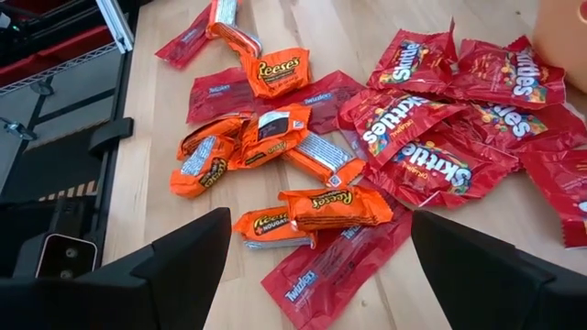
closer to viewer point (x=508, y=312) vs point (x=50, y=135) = point (x=508, y=312)
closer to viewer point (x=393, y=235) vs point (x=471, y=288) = point (x=471, y=288)
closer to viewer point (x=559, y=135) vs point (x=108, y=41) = point (x=559, y=135)
